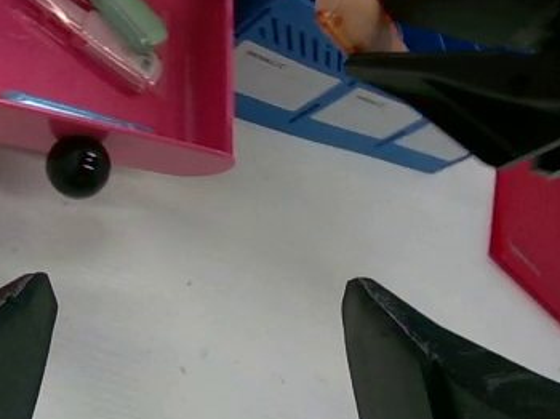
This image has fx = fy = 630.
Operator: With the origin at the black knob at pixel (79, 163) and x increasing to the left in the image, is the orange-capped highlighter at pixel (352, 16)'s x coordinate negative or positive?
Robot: negative
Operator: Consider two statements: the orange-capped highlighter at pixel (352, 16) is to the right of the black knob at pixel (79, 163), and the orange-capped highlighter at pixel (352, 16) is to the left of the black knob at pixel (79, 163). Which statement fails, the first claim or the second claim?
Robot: the second claim
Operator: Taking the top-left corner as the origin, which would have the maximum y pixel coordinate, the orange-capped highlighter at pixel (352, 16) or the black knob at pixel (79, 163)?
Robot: the black knob
